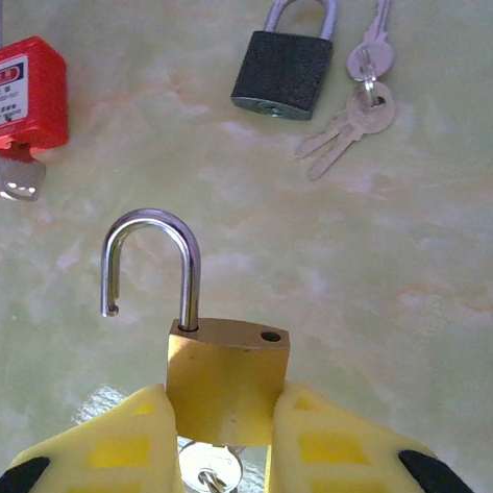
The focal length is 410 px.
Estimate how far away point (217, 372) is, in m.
0.080
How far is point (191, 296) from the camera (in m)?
0.083
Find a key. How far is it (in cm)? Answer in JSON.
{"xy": [380, 51], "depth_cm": 14.9}
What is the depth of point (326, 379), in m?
0.143
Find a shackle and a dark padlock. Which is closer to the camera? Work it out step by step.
Shackle: at (193, 260), depth: about 8.1 cm
Dark padlock: at (286, 65), depth: about 14.9 cm
Comparison: 8.1 < 14.9
Answer: shackle
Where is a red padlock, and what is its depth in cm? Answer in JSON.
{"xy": [19, 78], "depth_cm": 17.8}
